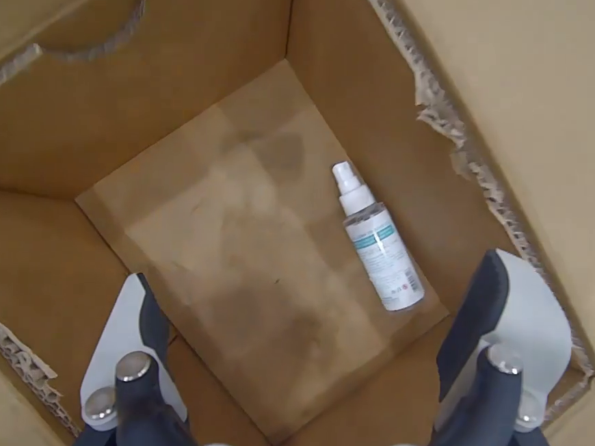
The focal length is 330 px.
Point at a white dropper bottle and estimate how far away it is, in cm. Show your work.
Position in the image: (371, 228)
Edge pixels: (339, 163), (408, 307)
Apparent span = √((408 - 339)² + (307 - 163)²) = 160 px
Real span ≈ 13.5 cm
Distance from the camera = focal length · real span / apparent span = 330 · 13.5 / 160 = 27.8 cm
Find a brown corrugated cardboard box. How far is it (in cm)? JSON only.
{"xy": [72, 171], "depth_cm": 22.6}
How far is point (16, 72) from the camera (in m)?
0.128
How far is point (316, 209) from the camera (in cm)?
30.0
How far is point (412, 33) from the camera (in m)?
0.149
